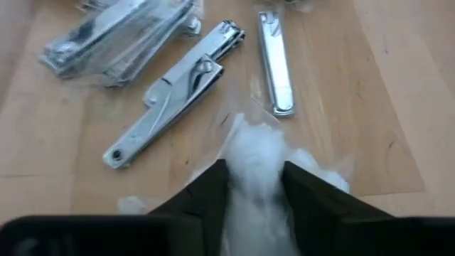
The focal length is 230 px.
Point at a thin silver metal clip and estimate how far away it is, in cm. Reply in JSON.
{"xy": [271, 33], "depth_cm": 14.7}
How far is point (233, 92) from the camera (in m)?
0.133
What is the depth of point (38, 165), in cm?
10.6
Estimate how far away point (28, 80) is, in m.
0.123
